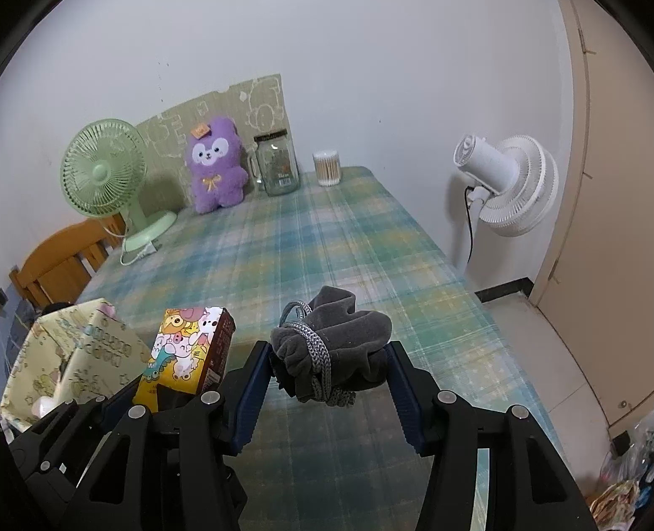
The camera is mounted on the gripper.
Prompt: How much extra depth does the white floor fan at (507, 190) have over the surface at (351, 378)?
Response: 402 mm

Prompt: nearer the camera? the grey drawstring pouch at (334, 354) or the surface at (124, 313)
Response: The grey drawstring pouch at (334, 354)

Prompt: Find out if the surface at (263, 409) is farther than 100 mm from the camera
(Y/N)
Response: Y

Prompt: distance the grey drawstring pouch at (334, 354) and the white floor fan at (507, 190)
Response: 637 mm

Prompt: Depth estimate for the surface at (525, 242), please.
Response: 899 mm

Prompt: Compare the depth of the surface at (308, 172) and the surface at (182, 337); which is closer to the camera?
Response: The surface at (182, 337)

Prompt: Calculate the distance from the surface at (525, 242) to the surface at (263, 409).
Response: 1196 mm

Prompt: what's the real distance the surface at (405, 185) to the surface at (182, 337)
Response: 701 mm

